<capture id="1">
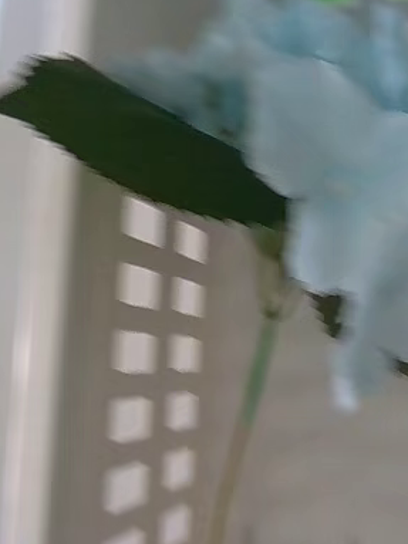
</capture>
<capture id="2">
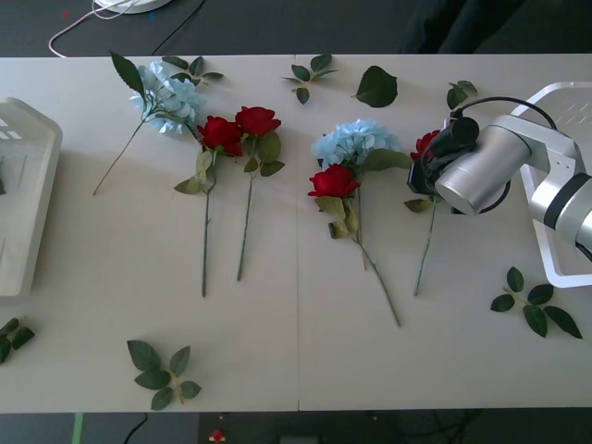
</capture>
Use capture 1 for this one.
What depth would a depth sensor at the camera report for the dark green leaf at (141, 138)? ~16.4cm
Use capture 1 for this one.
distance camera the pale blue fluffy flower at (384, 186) ~14.7cm
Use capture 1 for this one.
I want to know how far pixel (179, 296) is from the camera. ~25.0cm
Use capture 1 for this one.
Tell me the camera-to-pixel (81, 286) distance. ~19.5cm
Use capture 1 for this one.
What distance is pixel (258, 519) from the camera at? ~24.5cm
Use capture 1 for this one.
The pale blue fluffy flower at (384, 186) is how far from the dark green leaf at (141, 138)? ~7.0cm
